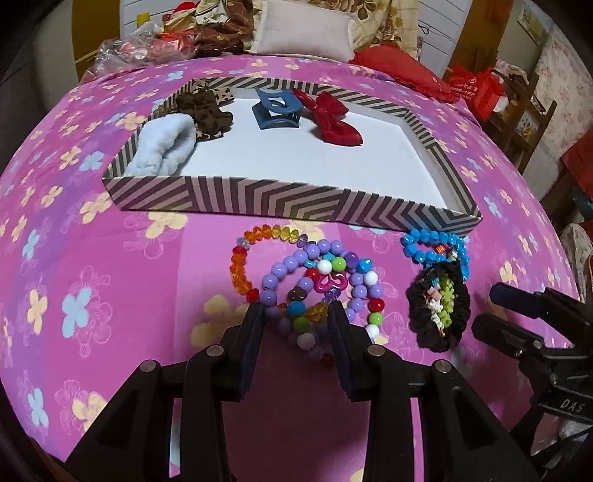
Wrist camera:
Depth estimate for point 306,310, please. About 5.2 in
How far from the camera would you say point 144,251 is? About 5.4 in
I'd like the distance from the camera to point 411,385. About 2.4 in
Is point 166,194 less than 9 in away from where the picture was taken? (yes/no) Yes
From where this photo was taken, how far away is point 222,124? About 8.2 in
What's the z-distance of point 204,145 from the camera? About 7.9 in
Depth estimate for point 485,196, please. About 10.1 in
